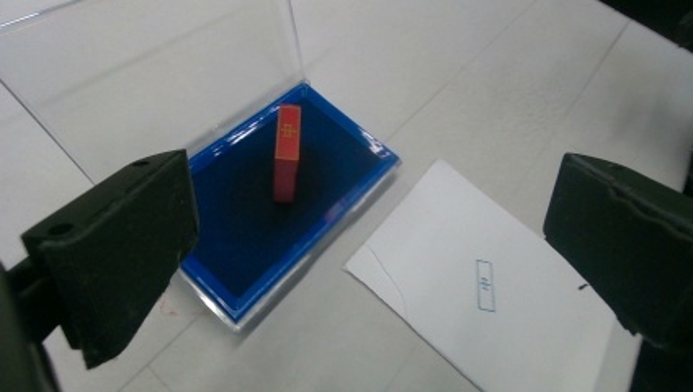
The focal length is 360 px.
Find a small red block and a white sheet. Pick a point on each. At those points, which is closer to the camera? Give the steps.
Small red block: at (286, 152), depth ~ 16.0 cm
White sheet: at (491, 311), depth ~ 20.3 cm
Comparison: 16.0 < 20.3
Closer to the camera: small red block
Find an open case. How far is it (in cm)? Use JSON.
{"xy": [245, 245], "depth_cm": 17.8}
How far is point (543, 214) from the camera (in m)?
0.246
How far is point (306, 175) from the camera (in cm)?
20.5
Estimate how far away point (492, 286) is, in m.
0.211
